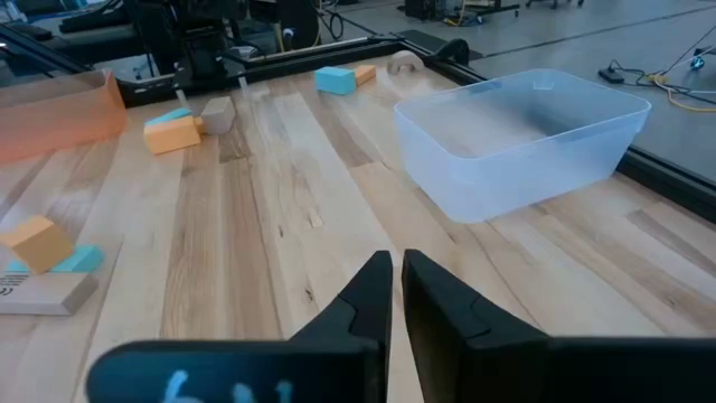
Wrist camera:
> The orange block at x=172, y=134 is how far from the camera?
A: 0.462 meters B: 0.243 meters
A: 0.462 meters
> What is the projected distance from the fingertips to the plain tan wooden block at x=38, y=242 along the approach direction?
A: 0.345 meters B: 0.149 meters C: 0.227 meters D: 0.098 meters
B: 0.149 meters
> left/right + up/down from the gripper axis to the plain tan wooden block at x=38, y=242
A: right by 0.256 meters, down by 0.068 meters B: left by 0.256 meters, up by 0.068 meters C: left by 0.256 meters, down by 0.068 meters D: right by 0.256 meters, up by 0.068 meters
C: left by 0.256 meters, down by 0.068 meters
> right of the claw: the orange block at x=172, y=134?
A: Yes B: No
B: No
